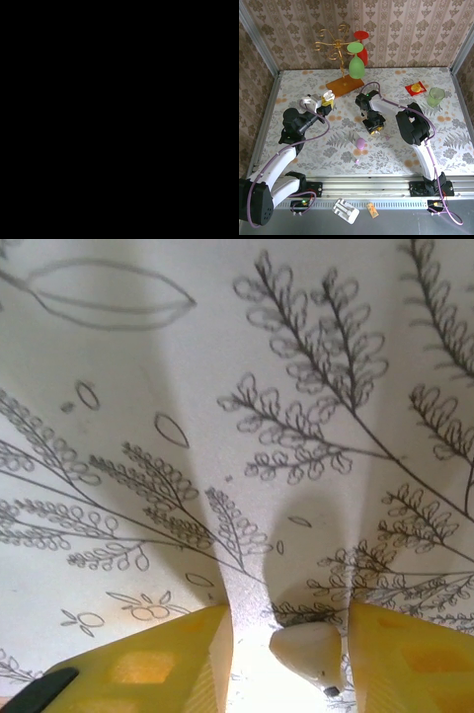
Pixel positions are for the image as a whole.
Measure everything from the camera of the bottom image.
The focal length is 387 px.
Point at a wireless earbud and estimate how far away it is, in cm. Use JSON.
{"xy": [308, 652], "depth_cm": 9.1}
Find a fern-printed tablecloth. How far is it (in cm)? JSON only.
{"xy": [363, 387], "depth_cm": 5.9}
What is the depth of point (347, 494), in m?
0.07
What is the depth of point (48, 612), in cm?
8.9
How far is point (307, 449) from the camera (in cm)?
6.5
